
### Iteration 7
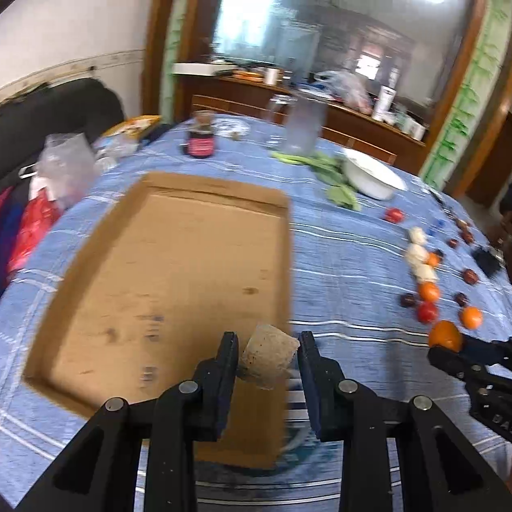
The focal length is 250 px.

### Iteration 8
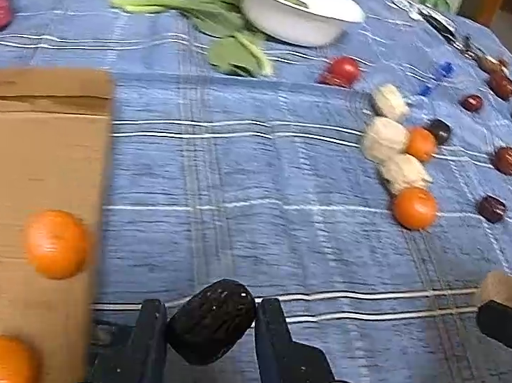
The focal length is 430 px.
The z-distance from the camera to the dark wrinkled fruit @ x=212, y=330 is 0.114m.
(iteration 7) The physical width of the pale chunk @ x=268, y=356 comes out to 0.023m.
